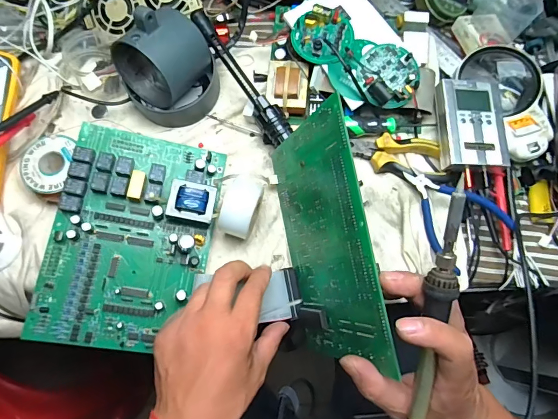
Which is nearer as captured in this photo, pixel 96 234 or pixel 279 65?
pixel 96 234

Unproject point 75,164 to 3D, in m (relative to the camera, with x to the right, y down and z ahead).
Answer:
(-0.208, -0.046, 0.395)

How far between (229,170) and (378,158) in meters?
0.172

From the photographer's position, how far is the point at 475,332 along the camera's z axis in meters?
1.024

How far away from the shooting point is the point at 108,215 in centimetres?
40.8

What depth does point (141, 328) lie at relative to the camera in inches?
15.62

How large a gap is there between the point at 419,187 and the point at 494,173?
0.321 feet

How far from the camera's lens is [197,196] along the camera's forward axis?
402 mm

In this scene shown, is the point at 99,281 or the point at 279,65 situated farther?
the point at 279,65

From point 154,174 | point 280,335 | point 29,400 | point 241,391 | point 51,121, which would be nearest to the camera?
point 241,391

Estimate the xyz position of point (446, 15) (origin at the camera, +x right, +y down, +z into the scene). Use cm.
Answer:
(21.1, -24.5, 48.6)

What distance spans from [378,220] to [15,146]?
0.429 m

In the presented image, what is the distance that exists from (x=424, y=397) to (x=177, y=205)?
27.9 centimetres

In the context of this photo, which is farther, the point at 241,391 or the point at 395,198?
the point at 395,198

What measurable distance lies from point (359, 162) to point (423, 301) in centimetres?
21.4

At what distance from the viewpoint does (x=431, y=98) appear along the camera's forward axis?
441 millimetres

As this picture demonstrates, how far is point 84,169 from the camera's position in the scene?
1.300 feet

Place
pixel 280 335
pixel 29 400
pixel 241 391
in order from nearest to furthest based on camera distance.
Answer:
1. pixel 241 391
2. pixel 280 335
3. pixel 29 400

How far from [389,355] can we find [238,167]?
0.879 ft

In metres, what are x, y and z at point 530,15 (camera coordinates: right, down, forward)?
(0.305, -0.235, 0.466)

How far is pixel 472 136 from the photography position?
41.6 cm

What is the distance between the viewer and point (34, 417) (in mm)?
633

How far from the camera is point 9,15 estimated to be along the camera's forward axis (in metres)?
0.477
